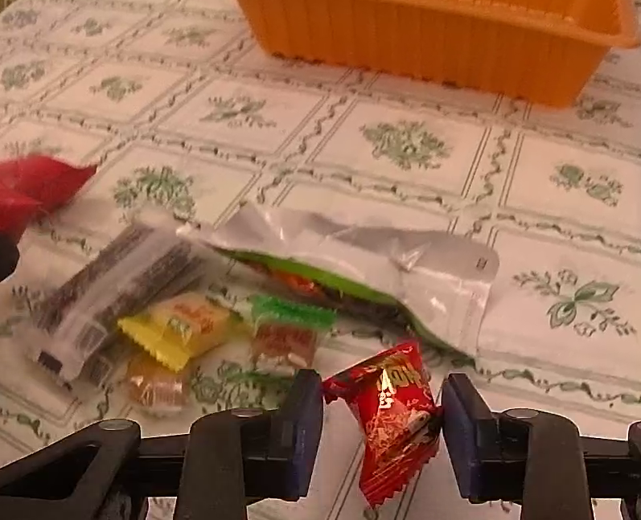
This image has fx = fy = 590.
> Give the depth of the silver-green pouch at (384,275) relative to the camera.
about 0.222m
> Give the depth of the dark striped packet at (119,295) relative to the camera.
about 0.213m
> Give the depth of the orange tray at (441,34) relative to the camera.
about 0.326m
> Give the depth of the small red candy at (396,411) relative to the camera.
about 0.136m
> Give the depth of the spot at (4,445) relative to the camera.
about 0.190m
